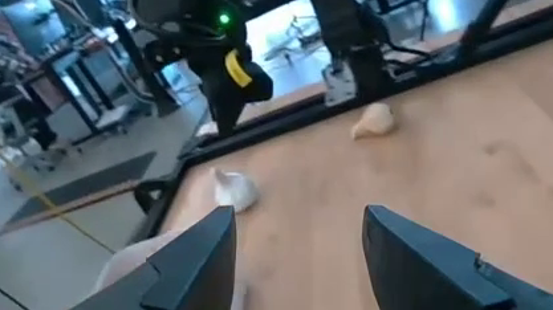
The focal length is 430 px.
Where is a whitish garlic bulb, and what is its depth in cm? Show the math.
Pixel: (238, 192)
Edges: (215, 188), (257, 196)
Apparent size = √((257 - 215)² + (196 - 188)²) = 43 px
Actual size ≈ 5.9 cm
Distance = focal length × actual size / apparent size = 430 × 5.9 / 43 = 59.0 cm
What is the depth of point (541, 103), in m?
0.50
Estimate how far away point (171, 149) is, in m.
3.59
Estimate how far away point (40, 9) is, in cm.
431.0
